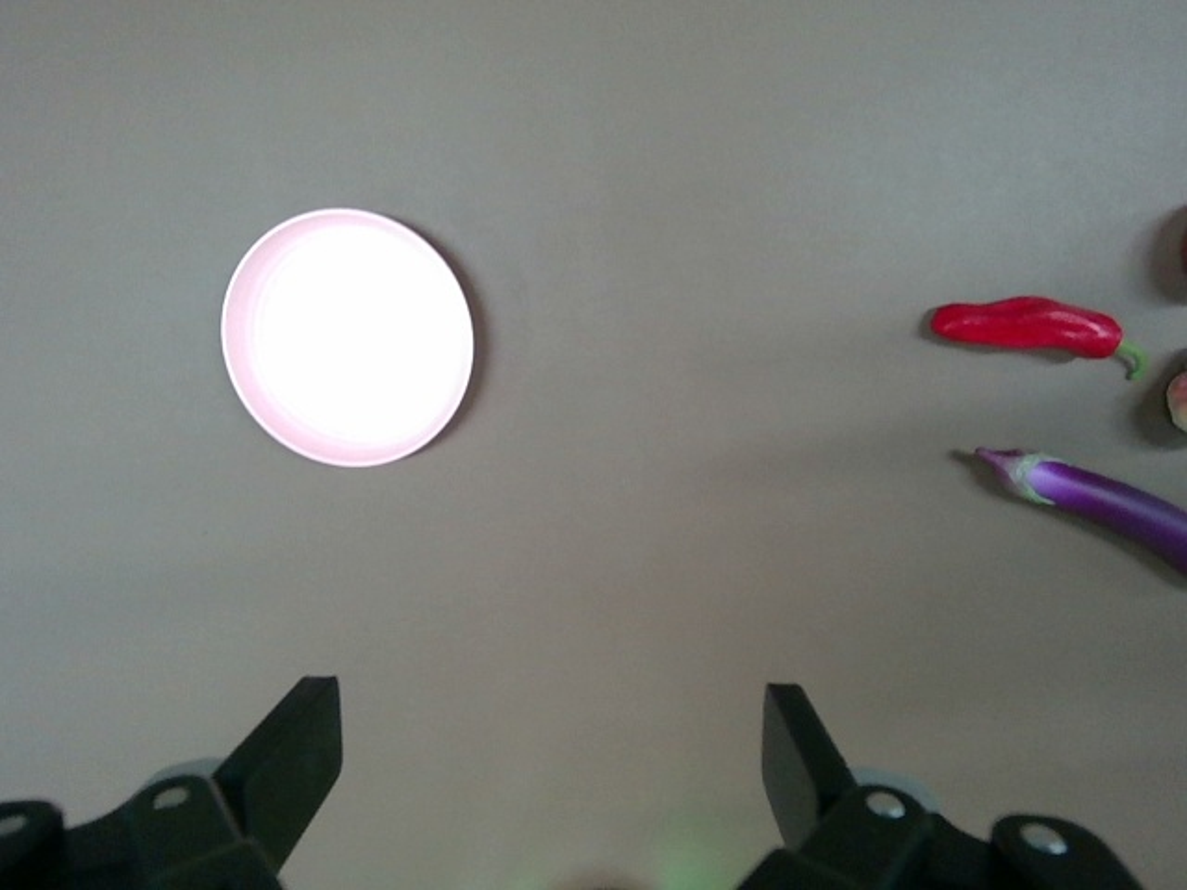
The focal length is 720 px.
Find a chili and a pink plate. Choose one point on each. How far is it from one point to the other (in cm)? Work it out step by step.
Chili: pixel (1026, 327), depth ≈ 53.4 cm
Pink plate: pixel (347, 336), depth ≈ 57.1 cm
Offset in the image plane ≈ 52.0 cm
Depth offset = 57.1 - 53.4 = 3.7 cm
Straight-line distance = √(offset in the image plane² + depth offset²) = √(52.0² + 3.7²) = 52.1 cm
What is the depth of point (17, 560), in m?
0.626
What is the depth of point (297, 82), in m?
0.540
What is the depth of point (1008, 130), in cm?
53.6
